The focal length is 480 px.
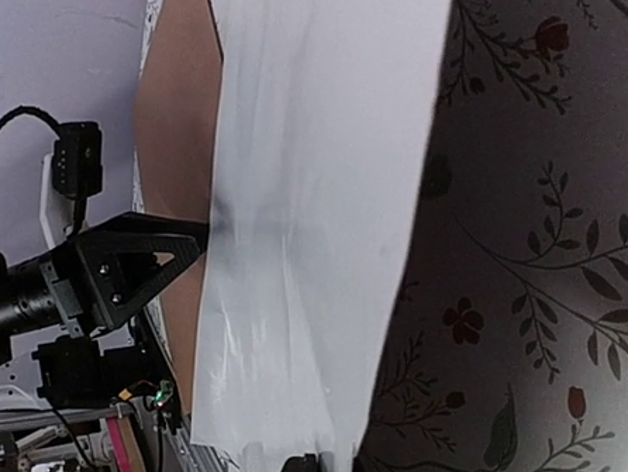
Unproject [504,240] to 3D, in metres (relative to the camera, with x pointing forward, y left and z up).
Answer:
(0.136, -0.057, -0.001)

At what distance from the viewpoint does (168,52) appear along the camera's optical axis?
1.456ft

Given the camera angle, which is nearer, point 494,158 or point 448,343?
point 494,158

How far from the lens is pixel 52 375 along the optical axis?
19.31 inches

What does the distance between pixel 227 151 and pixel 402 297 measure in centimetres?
17.7

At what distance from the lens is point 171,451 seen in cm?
58.7

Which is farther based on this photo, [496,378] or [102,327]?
[102,327]

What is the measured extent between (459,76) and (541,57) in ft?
0.10

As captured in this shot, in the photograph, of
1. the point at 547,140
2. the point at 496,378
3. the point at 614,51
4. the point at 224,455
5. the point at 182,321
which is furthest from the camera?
the point at 182,321

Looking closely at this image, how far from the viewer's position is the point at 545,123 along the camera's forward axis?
0.393 feet

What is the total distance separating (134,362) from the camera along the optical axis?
0.55 meters

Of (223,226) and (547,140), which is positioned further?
(223,226)

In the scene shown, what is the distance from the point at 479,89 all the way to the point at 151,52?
0.48 m

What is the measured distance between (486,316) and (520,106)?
0.214 feet

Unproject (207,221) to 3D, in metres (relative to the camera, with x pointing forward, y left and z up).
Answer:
(0.365, 0.082, 0.011)

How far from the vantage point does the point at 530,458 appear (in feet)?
0.42

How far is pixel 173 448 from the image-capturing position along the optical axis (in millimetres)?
566

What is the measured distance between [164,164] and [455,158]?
38.2cm

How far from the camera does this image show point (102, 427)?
135.6 centimetres

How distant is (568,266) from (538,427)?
0.05m

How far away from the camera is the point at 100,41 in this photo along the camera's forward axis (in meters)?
0.58

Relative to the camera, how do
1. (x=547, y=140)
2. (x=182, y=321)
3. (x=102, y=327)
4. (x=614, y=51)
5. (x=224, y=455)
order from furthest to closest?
1. (x=182, y=321)
2. (x=224, y=455)
3. (x=102, y=327)
4. (x=547, y=140)
5. (x=614, y=51)

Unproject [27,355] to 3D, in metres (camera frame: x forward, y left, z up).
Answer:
(0.500, 0.347, -0.146)
